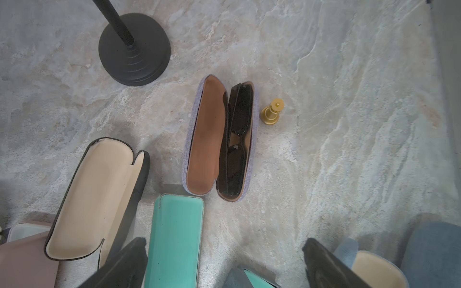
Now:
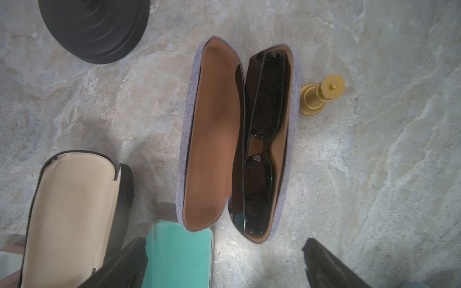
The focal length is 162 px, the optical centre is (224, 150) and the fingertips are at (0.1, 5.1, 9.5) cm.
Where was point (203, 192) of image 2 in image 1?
[199, 172]
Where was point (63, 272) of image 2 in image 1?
[78, 240]
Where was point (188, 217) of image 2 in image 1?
[189, 185]
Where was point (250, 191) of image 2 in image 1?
[231, 174]
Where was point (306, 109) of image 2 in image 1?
[267, 120]
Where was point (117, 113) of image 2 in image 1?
[140, 118]
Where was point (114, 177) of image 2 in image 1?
[132, 162]
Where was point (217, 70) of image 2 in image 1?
[211, 94]
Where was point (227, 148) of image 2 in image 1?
[216, 142]
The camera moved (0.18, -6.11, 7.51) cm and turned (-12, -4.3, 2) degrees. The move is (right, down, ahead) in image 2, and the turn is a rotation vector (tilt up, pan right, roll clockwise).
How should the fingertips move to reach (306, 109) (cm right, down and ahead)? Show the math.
In image 1: (267, 120)
Lens distortion: small
Corrected for the turn = (267, 120) rotated by (12, 4.3, -2) degrees = (282, 80)
Parallax in y = 80 - 109 = -29 px
Pixels from centre = 80 - 150 = -70 px
Depth = (focal length * move down - pixels from centre * move ahead) / parallax = (162 * (-6.11) - (-70) * 7.51) / (-29) = (-989.82 - (-525.7)) / (-29) = -464.12 / (-29) = 16.0 cm
Right of the camera: about 8.2 cm
Down from the camera: about -3.8 cm
From the fingertips = (right, down, depth) - fingertips = (8.2, -3.8, 16.0) - (0.1, 5.1, 9.5) = (8.1, -8.9, 6.5) cm
Between the fingers? no
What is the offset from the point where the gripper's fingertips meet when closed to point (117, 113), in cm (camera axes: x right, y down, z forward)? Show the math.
In image 1: (140, 118)
Lens distortion: small
Corrected for the turn = (140, 118) rotated by (12, 4.3, -2) degrees = (149, 86)
Parallax in x = 149 - 117 = 32 px
Pixels from centre = 149 - 224 = -75 px
Depth = (focal length * move right - pixels from centre * move ahead) / parallax = (162 * 0.18 - (-75) * 7.51) / 32 = (29.16 - (-563.25)) / 32 = 592.41 / 32 = 18.5 cm
Right of the camera: about -12.2 cm
Down from the camera: about -3.9 cm
From the fingertips = (right, down, depth) - fingertips = (-12.2, -3.9, 18.5) - (0.1, 5.1, 9.5) = (-12.3, -9.0, 9.0) cm
Between the fingers? no
